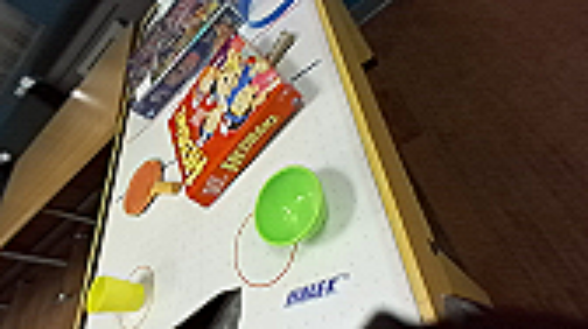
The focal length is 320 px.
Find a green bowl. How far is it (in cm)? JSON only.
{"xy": [292, 215], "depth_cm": 46.2}
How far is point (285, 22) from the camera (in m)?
0.72
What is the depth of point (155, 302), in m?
0.59
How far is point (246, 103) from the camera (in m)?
0.55
